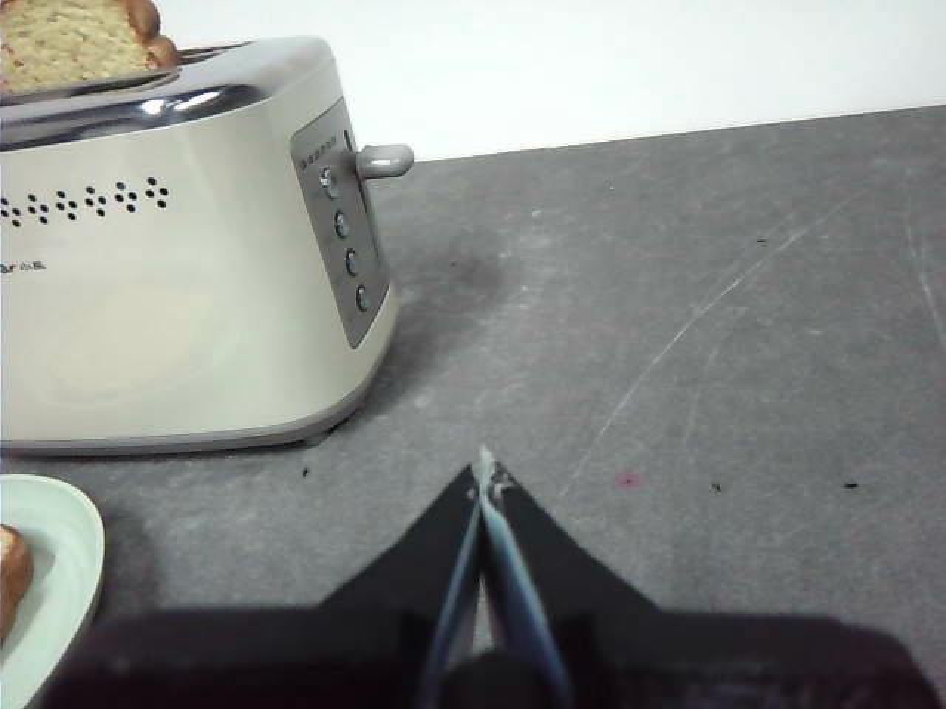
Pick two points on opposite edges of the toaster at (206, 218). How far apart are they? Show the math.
Real size ~ 20.6 cm
Opposite edges: (206, 49), (206, 448)
Size in the image = 448 - 49 = 399 px
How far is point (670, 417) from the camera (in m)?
0.334
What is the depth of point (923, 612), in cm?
22.9
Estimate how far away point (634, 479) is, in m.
0.302
